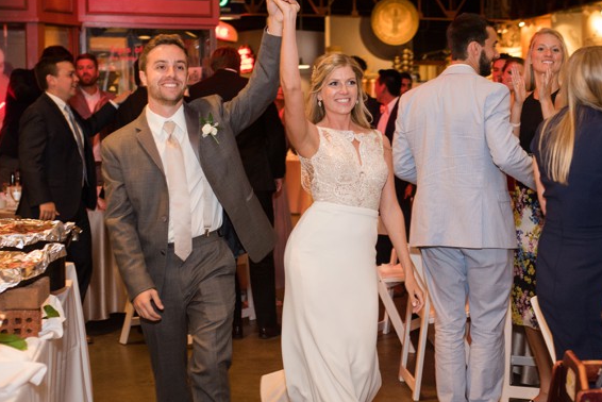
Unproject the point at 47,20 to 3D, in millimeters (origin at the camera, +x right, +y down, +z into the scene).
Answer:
(-2109, -1506, 8157)

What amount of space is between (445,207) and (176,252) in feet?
4.26

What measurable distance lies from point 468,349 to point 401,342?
4.71ft

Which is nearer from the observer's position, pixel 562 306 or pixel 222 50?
pixel 562 306

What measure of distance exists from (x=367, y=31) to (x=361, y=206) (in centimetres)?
1677

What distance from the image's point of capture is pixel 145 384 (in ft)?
17.4

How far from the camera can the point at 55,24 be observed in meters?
8.29

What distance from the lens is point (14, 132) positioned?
20.7ft

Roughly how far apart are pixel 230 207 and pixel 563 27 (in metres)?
13.4

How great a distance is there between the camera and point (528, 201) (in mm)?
4643

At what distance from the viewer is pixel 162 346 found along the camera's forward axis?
358cm

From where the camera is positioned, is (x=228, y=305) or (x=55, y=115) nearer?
(x=228, y=305)

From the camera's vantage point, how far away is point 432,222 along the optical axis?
13.8 ft

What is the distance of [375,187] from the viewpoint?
12.3ft

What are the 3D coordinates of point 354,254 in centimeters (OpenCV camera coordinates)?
(21, 21, 369)

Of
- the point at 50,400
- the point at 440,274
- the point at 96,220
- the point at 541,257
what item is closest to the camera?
the point at 50,400

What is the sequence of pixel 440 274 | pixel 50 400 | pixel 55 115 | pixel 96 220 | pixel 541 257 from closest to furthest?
pixel 50 400
pixel 541 257
pixel 440 274
pixel 55 115
pixel 96 220

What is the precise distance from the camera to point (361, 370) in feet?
12.1

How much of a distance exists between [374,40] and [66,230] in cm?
1746

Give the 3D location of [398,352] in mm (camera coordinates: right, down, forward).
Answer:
(611, 952, 5978)

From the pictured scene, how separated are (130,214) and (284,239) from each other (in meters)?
3.83

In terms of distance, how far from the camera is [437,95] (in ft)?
13.8

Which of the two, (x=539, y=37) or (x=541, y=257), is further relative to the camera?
(x=539, y=37)
